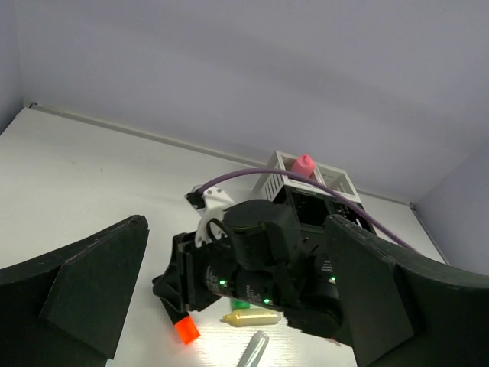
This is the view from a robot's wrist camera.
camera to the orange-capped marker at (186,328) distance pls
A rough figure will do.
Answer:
The camera is 41 centimetres from the orange-capped marker at (186,328).
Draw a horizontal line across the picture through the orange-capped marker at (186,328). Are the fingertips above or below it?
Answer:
In the picture, the fingertips are above the orange-capped marker at (186,328).
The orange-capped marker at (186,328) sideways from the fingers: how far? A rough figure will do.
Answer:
Approximately 8 centimetres to the left.
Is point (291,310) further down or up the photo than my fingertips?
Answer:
Point (291,310) is further down in the photo.
